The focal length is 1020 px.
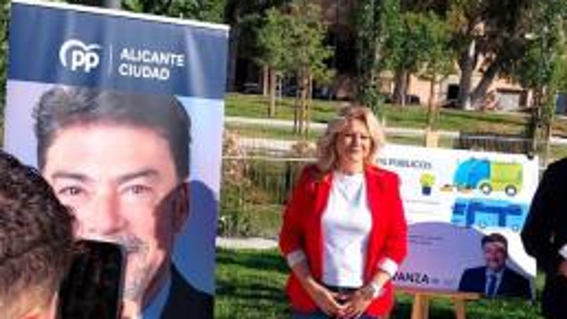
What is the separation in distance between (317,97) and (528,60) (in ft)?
89.5

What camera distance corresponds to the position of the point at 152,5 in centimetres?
655

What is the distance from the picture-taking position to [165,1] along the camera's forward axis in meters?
6.55

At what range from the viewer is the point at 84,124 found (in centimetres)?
440

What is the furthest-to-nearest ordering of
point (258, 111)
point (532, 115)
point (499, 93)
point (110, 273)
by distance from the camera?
point (499, 93) > point (258, 111) > point (532, 115) > point (110, 273)

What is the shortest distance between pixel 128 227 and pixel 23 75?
2.58 feet

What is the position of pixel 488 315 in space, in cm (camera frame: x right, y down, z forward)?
(168, 128, 828)

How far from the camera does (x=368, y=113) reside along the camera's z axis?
4.64m

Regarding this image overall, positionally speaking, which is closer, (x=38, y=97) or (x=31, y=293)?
(x=31, y=293)

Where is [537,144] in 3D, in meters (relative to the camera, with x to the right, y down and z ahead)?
(4.80, -0.28, 19.30)

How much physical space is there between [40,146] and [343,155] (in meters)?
1.35

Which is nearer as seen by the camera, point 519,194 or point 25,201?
point 25,201

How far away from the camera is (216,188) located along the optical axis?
4.70 meters

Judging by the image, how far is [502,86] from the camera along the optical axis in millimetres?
62598

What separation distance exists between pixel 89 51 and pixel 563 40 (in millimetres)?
22698

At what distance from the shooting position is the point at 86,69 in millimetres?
4408

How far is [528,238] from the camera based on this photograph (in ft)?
15.6

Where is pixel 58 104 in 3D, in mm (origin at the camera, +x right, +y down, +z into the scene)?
(-966, -234, 4364)

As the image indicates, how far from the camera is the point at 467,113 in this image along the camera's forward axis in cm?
4394

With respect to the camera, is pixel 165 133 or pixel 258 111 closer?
pixel 165 133

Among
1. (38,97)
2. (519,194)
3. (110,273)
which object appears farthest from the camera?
(519,194)

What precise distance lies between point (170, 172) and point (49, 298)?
345cm

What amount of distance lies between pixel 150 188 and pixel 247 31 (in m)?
37.2
